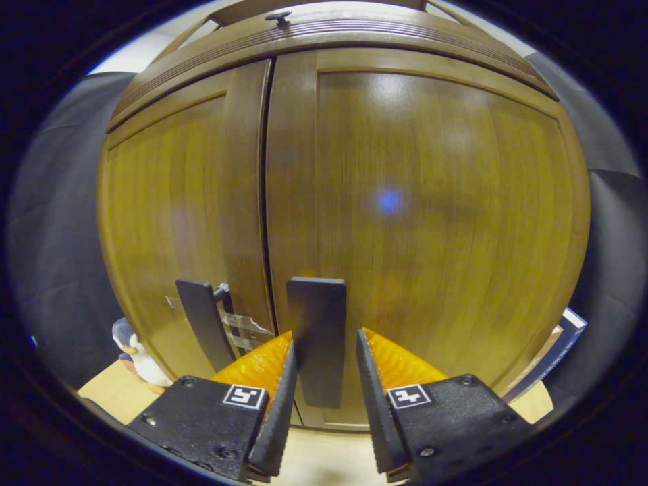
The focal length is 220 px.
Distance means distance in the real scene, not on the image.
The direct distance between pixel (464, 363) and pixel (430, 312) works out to 0.087 m.
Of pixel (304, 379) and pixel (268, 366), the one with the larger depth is pixel (304, 379).
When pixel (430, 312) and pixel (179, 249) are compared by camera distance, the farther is pixel (179, 249).
